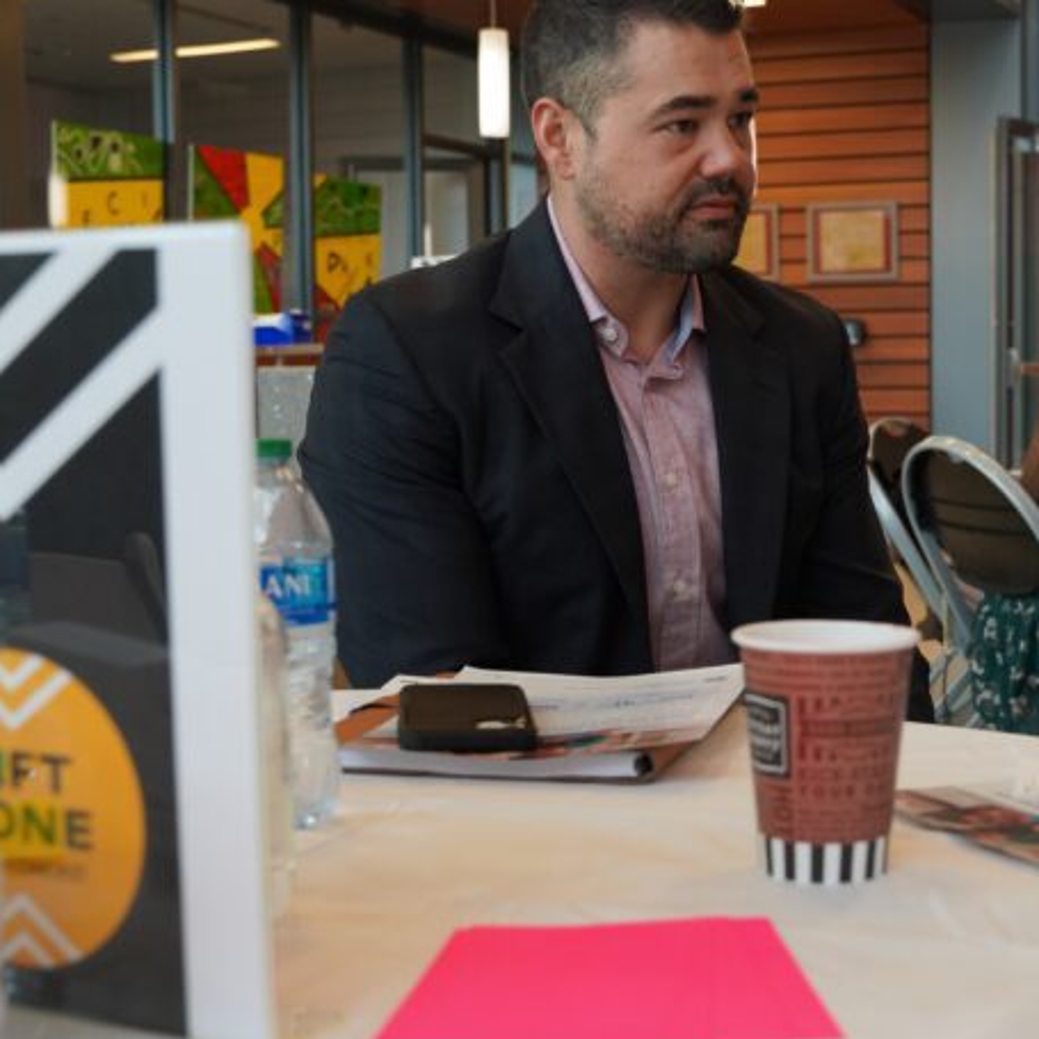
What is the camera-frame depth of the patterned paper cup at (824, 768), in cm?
100.3
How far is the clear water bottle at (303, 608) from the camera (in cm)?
119.7
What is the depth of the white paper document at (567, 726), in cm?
139.3
